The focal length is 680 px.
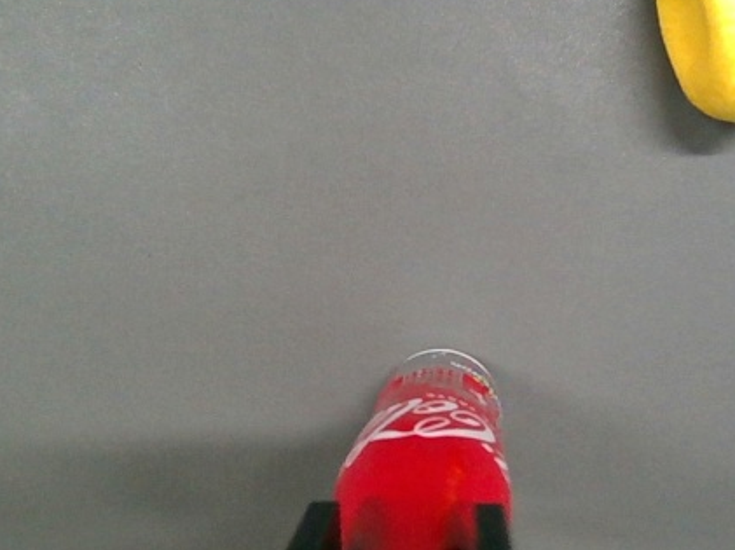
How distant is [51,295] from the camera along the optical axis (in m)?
0.313

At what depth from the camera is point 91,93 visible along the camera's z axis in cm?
30.3

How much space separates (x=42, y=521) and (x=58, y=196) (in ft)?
0.493

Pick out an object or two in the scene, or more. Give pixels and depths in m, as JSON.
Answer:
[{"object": "bottle", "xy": [421, 477], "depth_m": 0.154}]

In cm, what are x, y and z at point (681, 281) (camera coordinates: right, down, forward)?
(13.8, 0.3, 28.4)

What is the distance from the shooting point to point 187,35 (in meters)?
0.297

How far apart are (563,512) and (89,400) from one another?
22.2cm

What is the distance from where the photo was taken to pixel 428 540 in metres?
0.134

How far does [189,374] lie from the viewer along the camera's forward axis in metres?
0.309

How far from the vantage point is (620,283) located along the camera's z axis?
0.287 metres

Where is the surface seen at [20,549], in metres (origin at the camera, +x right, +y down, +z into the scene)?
(-0.162, 0.129, 0.324)

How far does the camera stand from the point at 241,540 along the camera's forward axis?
0.313 m

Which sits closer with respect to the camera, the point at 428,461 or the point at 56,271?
the point at 428,461

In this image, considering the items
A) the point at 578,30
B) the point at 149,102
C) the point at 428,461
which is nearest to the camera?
the point at 428,461

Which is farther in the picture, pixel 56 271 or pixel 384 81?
pixel 56 271

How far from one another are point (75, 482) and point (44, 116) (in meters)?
0.164

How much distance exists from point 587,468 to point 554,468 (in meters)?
0.015

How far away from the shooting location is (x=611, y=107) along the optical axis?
0.923 ft
